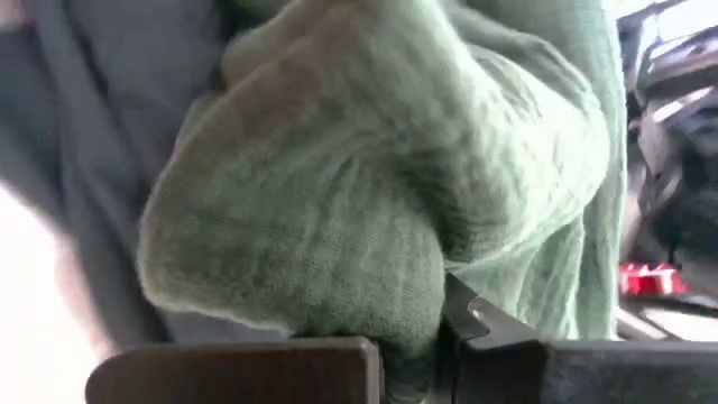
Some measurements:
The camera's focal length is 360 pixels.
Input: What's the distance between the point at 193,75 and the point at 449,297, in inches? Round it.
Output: 5 inches
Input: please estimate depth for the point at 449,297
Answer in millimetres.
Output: 74 millimetres
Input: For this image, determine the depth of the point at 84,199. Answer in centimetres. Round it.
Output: 14 centimetres
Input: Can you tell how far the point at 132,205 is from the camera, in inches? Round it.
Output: 6 inches
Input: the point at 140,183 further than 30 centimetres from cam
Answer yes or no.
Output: no
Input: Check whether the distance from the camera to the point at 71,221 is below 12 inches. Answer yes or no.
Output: yes
